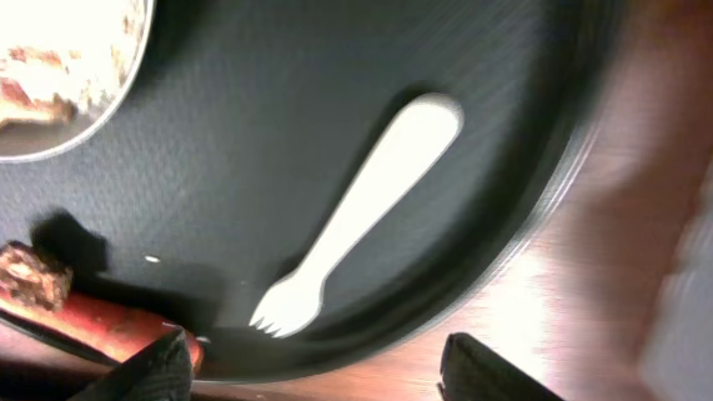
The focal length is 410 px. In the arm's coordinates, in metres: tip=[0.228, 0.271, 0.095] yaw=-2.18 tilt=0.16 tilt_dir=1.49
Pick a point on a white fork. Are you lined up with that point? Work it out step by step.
White fork: pixel (418, 135)
Spot straight below the gripper: (350, 171)
Offset right in the picture ~ 0.027 m
Offset up in the picture ~ 0.019 m
Picture right, in the arm's axes = (cos(yaw), sin(yaw)) = (cos(-2.18), sin(-2.18)) = (-0.572, -0.820)
Picture up, in the arm's axes = (-sin(yaw), cos(yaw)) = (0.820, -0.572)
Move = offset right * picture right + offset up * picture up = 0.027 * (-0.572, -0.820) + 0.019 * (0.820, -0.572) = (0.000, -0.033) m
New position = tip + move = (0.228, 0.271) + (0.000, -0.033) = (0.228, 0.238) m
Length of the move = sqrt(0.000**2 + (-0.033)**2) = 0.033 m
Lined up (within 0.02 m)? 0.033 >= 0.02, so no
